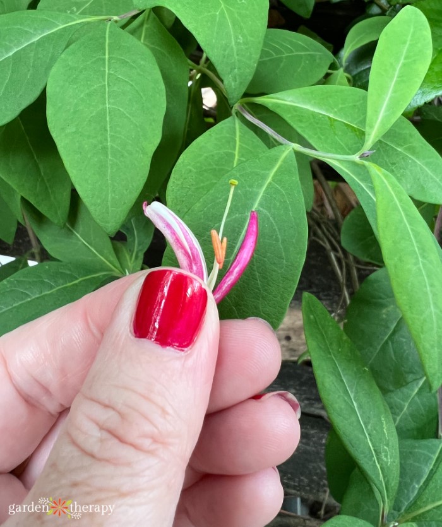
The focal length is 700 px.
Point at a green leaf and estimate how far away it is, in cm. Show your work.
Location: (352, 399)
Endpoints: (304, 293), (393, 497)
Apparent span = sqrt((393 - 304)^2 + (497 - 293)^2) = 223 px
Real span: about 5.3 cm
Distance = focal length * real span / apparent span = 700 * 5.3 / 223 = 16.6 cm
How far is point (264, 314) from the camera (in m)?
0.148
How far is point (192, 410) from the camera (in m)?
0.141
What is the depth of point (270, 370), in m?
0.173
